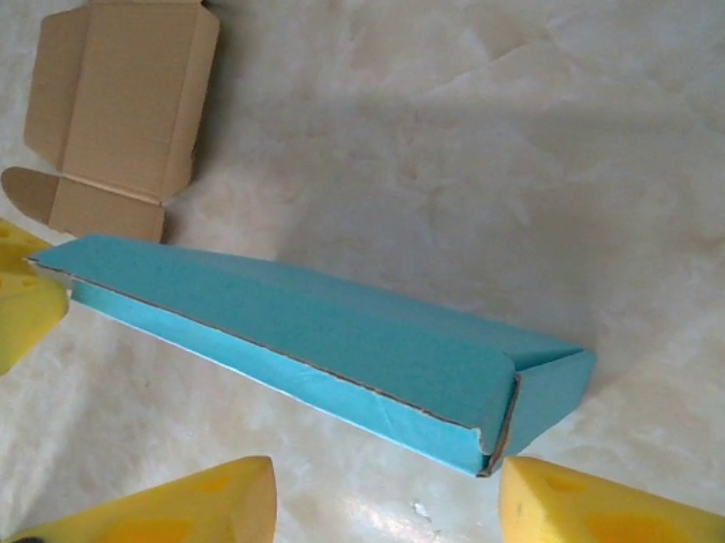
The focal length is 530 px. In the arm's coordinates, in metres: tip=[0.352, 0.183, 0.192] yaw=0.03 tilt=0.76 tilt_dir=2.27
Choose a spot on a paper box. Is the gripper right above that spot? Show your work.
Paper box: pixel (461, 388)
Going straight down, the gripper lands at: (472, 445)
Gap right in the picture ~ -0.005 m
Gap up in the picture ~ 0.014 m
Picture right, in the arm's axes = (cos(yaw), sin(yaw)) = (cos(0.03), sin(0.03)) = (1.000, 0.030)
Picture up, in the arm's axes = (-sin(yaw), cos(yaw)) = (-0.030, 1.000)
Move = gap right * picture right + gap up * picture up = -0.005 * (1.000, 0.030) + 0.014 * (-0.030, 1.000) = (-0.005, 0.014) m
New position = tip + move = (0.352, 0.183) + (-0.005, 0.014) = (0.347, 0.197) m
Distance to move = sqrt((-0.005)**2 + 0.014**2) = 0.015 m
Lined up (within 0.02 m)? 0.015 < 0.02, so yes
